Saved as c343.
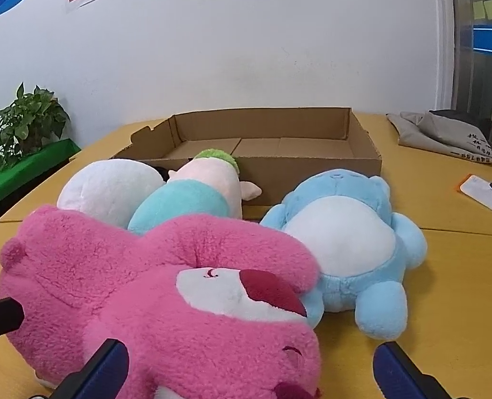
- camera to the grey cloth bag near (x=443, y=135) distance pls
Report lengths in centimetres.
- Approximately 65.9 cm.
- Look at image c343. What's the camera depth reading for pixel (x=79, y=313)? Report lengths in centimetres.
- Approximately 15.4 cm.
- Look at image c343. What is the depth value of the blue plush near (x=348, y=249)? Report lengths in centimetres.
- Approximately 21.9 cm.
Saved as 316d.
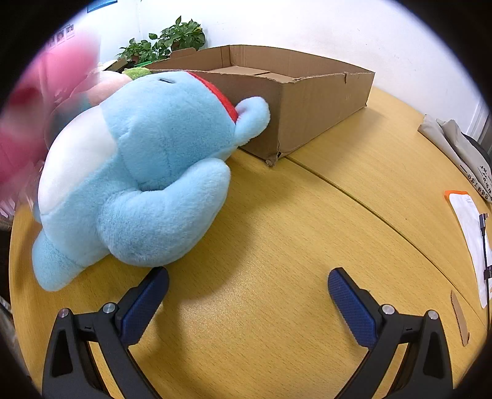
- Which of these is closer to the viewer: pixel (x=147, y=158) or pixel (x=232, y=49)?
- Pixel (x=147, y=158).
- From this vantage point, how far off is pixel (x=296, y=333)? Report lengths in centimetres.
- Approximately 9.1 cm.
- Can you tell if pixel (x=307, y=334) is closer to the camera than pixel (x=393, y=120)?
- Yep.
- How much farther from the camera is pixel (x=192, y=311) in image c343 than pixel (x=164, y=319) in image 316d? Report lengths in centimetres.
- 4.6 cm.
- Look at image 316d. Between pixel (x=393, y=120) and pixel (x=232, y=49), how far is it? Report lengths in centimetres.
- Approximately 51.4 cm.
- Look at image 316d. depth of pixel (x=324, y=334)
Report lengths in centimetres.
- Approximately 8.9 cm.
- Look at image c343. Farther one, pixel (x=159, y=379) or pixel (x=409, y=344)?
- Pixel (x=409, y=344).
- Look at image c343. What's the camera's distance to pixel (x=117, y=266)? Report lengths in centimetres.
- Approximately 18.2 cm.
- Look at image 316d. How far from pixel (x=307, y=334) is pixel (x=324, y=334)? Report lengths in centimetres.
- Approximately 1.1 cm.
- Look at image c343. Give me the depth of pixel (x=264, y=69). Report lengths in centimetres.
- Approximately 103.8 cm.
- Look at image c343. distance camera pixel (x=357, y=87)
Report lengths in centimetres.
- Approximately 100.1 cm.
